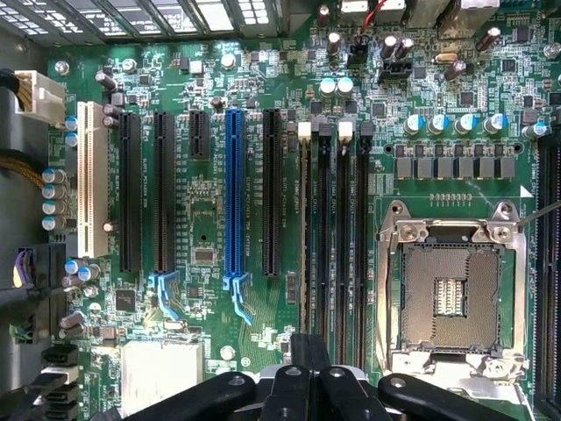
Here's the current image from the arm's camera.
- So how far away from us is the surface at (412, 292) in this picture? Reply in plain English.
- Estimated at 0.185 m.
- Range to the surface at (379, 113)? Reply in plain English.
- Close to 0.186 m.
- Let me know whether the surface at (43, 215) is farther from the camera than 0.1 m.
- yes
